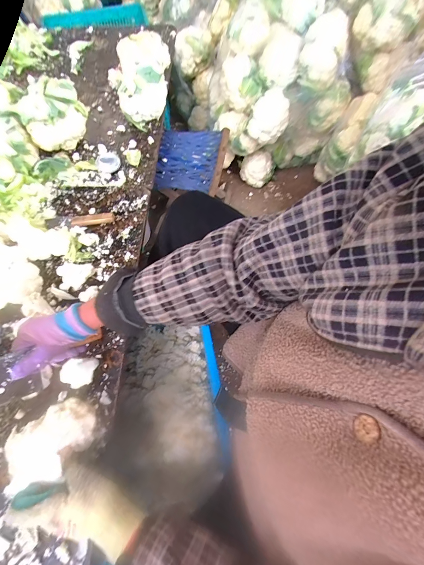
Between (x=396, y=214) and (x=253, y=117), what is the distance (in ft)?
3.113

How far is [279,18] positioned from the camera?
121.2 centimetres

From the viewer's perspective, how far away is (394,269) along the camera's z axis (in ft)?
0.559

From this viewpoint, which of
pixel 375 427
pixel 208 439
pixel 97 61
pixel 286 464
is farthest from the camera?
pixel 97 61

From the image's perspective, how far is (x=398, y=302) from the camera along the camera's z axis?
15.7cm

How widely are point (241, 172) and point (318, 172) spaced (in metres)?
0.369

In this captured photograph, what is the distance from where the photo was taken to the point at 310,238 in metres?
0.231

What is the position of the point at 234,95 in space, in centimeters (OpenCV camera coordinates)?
(9.0, -73.9, 102.6)

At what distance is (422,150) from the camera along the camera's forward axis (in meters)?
0.170

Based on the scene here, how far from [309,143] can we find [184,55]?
80.2cm

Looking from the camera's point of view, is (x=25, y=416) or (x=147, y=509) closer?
(x=25, y=416)

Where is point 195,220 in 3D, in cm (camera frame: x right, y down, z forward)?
(-3.0, -11.5, 47.9)

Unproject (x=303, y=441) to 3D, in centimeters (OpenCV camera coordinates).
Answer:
(7.3, 12.7, 20.7)

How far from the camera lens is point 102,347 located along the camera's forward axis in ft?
1.656

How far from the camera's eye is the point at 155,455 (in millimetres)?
604

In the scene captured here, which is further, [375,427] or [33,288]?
[33,288]

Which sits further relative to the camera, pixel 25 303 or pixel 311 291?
pixel 25 303

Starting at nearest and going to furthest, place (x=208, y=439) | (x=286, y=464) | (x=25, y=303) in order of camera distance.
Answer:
(x=286, y=464) → (x=25, y=303) → (x=208, y=439)

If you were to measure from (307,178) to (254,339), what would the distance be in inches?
42.15

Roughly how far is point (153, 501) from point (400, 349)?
0.714 m

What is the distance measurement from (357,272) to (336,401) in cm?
10.6

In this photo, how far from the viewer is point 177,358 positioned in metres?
0.733

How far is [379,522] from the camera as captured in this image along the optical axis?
14.7 cm
